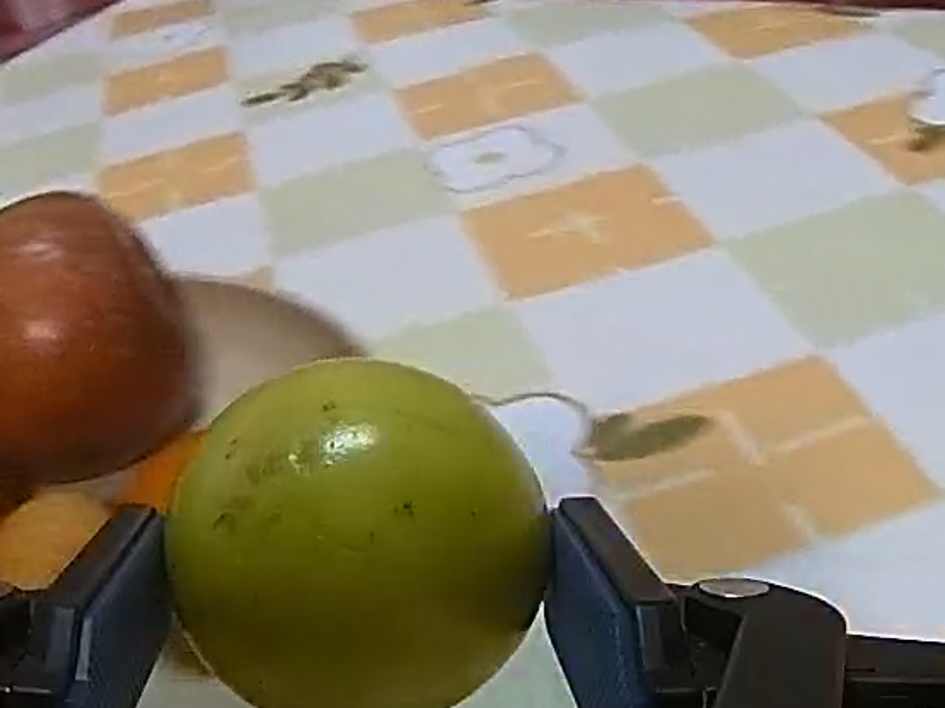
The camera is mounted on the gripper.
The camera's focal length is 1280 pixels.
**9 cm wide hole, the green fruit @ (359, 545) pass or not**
Yep.

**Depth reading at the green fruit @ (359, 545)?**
12.9 cm.

